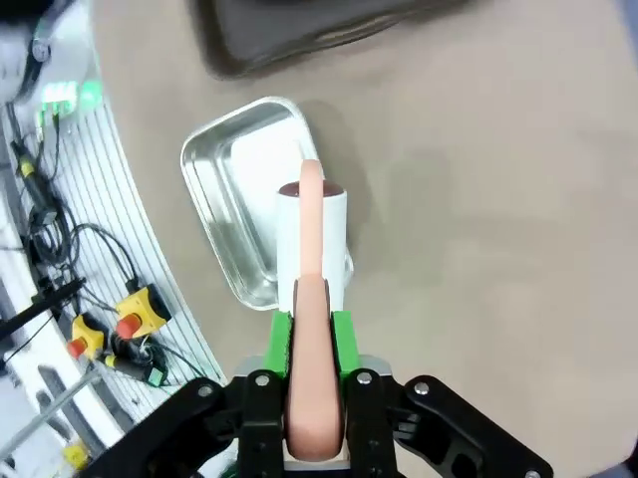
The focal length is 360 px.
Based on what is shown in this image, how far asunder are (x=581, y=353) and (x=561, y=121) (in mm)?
270

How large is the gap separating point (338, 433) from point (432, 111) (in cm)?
29.6

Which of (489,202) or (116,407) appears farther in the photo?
(116,407)

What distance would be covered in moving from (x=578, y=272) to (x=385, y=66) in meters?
0.29

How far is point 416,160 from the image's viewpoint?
330mm

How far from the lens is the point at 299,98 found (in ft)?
1.10

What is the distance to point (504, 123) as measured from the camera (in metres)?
0.30

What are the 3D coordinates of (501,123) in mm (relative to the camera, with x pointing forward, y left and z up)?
(297, -170, 114)

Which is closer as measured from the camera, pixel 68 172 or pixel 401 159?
pixel 401 159

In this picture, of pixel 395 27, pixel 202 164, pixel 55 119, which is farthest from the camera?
pixel 55 119

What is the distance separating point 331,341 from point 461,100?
10.64 inches

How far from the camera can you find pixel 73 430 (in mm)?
871

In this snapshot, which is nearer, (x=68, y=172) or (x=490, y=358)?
(x=490, y=358)

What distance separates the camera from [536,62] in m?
0.27

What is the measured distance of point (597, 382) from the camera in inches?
13.63

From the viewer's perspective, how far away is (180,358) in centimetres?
68.7

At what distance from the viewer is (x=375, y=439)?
84mm

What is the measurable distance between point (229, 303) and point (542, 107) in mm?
410

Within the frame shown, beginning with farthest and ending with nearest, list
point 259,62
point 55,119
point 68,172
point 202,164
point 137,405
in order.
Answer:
point 137,405 → point 68,172 → point 55,119 → point 202,164 → point 259,62

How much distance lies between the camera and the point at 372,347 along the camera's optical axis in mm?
404

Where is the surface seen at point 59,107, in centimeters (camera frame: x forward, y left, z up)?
(52.9, 50.1, 26.5)

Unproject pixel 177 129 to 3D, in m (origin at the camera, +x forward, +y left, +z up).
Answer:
(0.379, 0.163, 0.132)

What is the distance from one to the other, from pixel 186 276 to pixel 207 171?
0.15 meters
